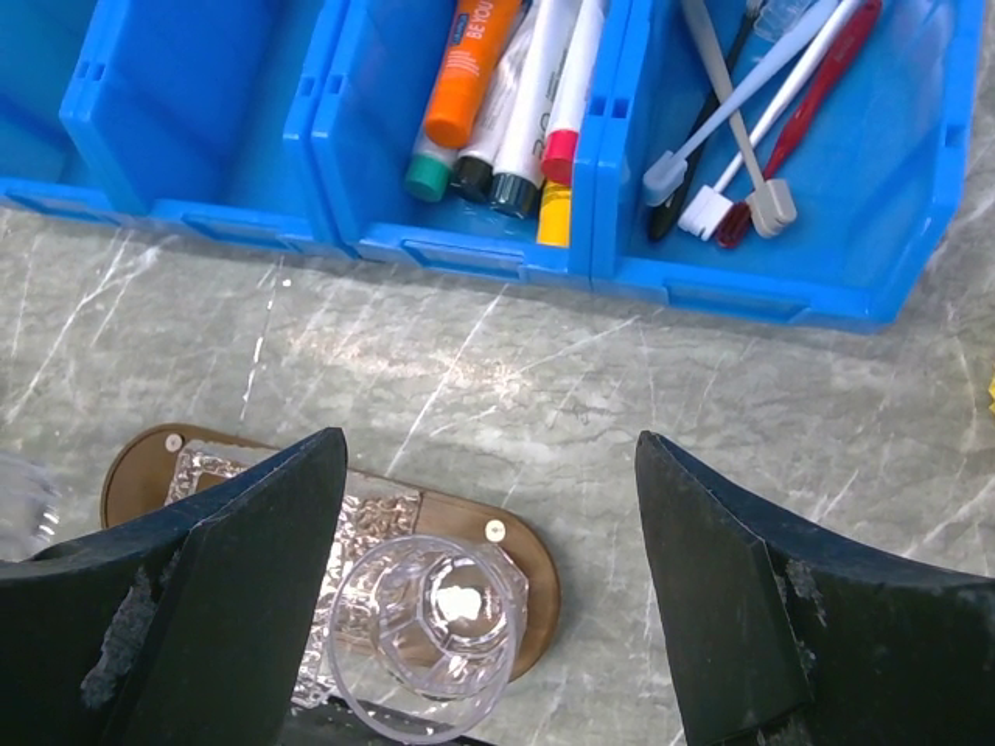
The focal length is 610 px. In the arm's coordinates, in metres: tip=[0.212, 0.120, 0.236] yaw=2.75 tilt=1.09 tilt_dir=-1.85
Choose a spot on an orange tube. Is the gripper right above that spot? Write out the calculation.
Orange tube: pixel (451, 123)
Going straight down, the gripper lands at: (587, 474)
Gap right in the image ≈ -0.069 m
Gap up in the image ≈ 0.206 m
Image right, in the arm's axes = (cos(yaw), sin(yaw)) = (cos(2.75), sin(2.75)) = (-0.924, 0.382)
Image up, in the arm's axes = (-sin(yaw), cos(yaw)) = (-0.382, -0.924)
Move = gap right * image right + gap up * image up = -0.069 * (-0.924, 0.382) + 0.206 * (-0.382, -0.924) = (-0.015, -0.217) m
Target = tip + move = (0.212, 0.120) + (-0.015, -0.217) = (0.197, -0.097) m
Length of the move = sqrt((-0.015)^2 + (-0.217)^2) = 0.218 m
Lined up (within 0.02 m)? 0.218 >= 0.02, so no
